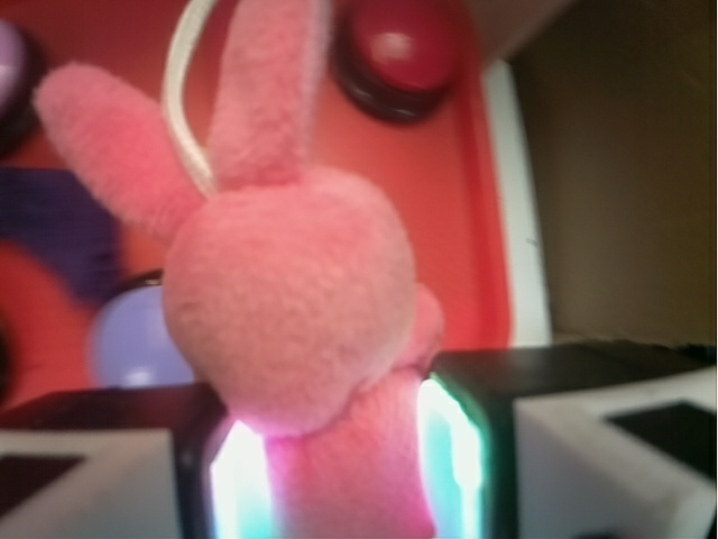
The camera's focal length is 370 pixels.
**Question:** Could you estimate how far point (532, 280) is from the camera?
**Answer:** 26.7 centimetres or so.

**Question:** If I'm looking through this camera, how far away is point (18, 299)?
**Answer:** It's about 19.3 centimetres away.

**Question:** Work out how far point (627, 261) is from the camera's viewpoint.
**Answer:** About 21.9 centimetres.

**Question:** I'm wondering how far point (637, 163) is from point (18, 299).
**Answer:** About 36.2 centimetres, straight-line.

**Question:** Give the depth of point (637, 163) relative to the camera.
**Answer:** About 20.1 centimetres.

